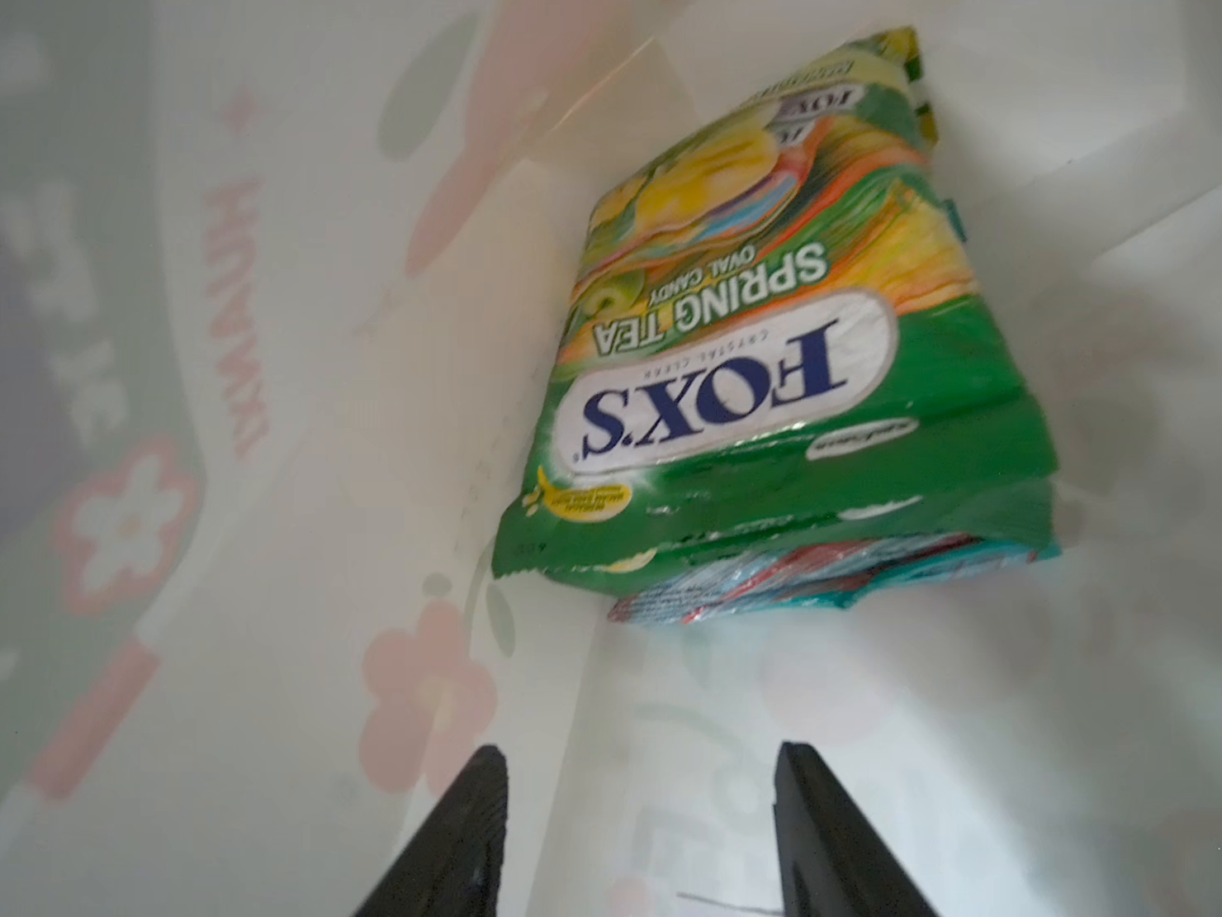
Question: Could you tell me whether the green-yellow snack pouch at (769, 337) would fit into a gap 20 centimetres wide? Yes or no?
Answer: yes

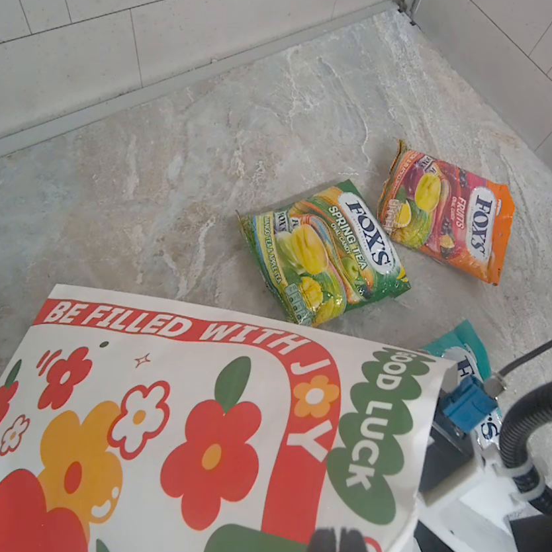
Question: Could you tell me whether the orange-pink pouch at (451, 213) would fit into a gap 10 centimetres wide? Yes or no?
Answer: no

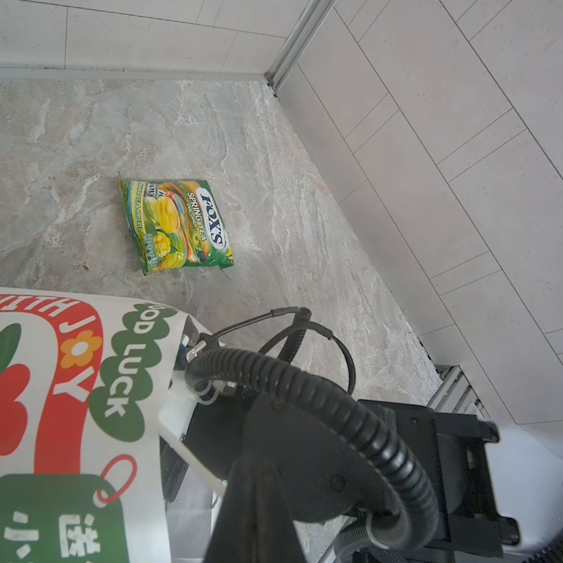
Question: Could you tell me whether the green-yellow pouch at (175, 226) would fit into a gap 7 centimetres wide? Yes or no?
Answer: no

